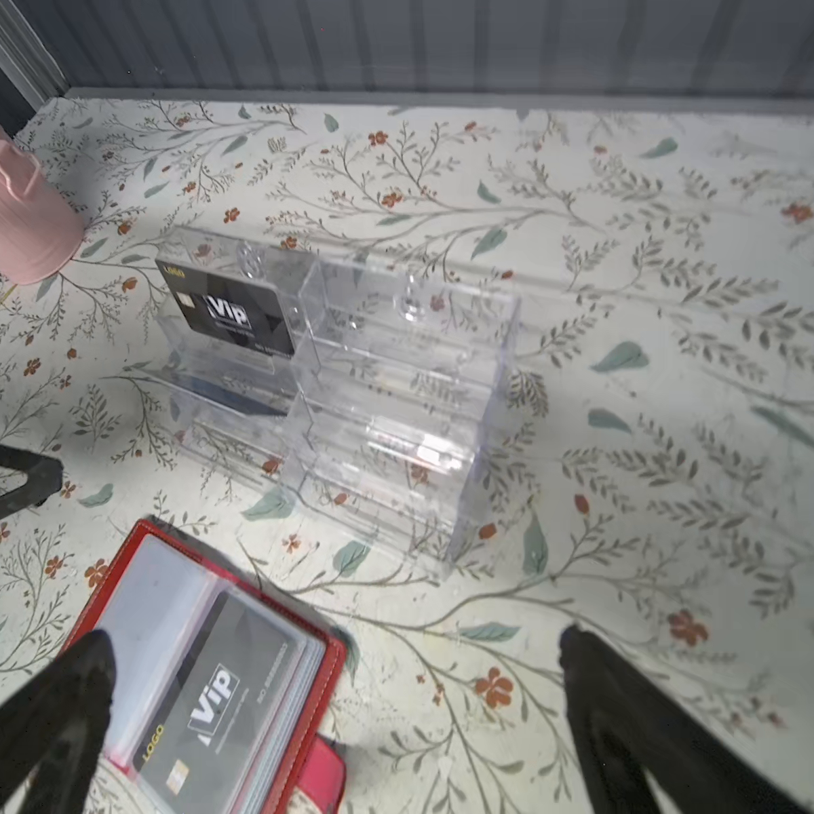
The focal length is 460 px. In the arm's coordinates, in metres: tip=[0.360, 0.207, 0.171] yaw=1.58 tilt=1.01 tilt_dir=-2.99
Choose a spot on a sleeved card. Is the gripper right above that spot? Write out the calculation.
Sleeved card: at (222, 689)
Going straight down, the gripper lands at: (418, 677)
Offset right in the picture ≈ -0.098 m
Offset up in the picture ≈ -0.005 m
Picture right, in the arm's axes = (cos(yaw), sin(yaw)) = (cos(1.58), sin(1.58)) = (-0.009, 1.000)
Picture up, in the arm's axes = (-sin(yaw), cos(yaw)) = (-1.000, -0.009)
Move = offset right × picture right + offset up × picture up = -0.098 × (-0.009, 1.000) + (-0.005) × (-1.000, -0.009) = (0.006, -0.098) m
Goal = tip + move = (0.360, 0.207) + (0.006, -0.098) = (0.366, 0.109) m
Distance to move = √(0.006² + (-0.098)²) = 0.098 m
Lined up (within 0.02 m)? 0.098 ≥ 0.02, so no
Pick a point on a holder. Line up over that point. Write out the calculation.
Holder: at (136, 563)
Going straight down, the gripper lands at: (418, 677)
Offset right in the picture ≈ -0.166 m
Offset up in the picture ≈ 0.057 m
Picture right, in the arm's axes = (cos(yaw), sin(yaw)) = (cos(1.58), sin(1.58)) = (-0.009, 1.000)
Picture up, in the arm's axes = (-sin(yaw), cos(yaw)) = (-1.000, -0.009)
Move = offset right × picture right + offset up × picture up = -0.166 × (-0.009, 1.000) + 0.057 × (-1.000, -0.009) = (-0.056, -0.167) m
Goal = tip + move = (0.360, 0.207) + (-0.056, -0.167) = (0.304, 0.040) m
Distance to move = √((-0.056)² + (-0.167)²) = 0.176 m
Lined up before the move (within 0.02 m)? 0.176 ≥ 0.02, so no
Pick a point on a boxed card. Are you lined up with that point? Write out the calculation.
Boxed card: at (233, 315)
Going straight down, the gripper lands at: (418, 677)
Offset right in the picture ≈ -0.083 m
Offset up in the picture ≈ 0.165 m
Picture right, in the arm's axes = (cos(yaw), sin(yaw)) = (cos(1.58), sin(1.58)) = (-0.009, 1.000)
Picture up, in the arm's axes = (-sin(yaw), cos(yaw)) = (-1.000, -0.009)
Move = offset right × picture right + offset up × picture up = -0.083 × (-0.009, 1.000) + 0.165 × (-1.000, -0.009) = (-0.164, -0.084) m
Goal = tip + move = (0.360, 0.207) + (-0.164, -0.084) = (0.196, 0.123) m
Distance to move = √((-0.164)² + (-0.084)²) = 0.184 m
Lined up (within 0.02 m)? 0.184 ≥ 0.02, so no
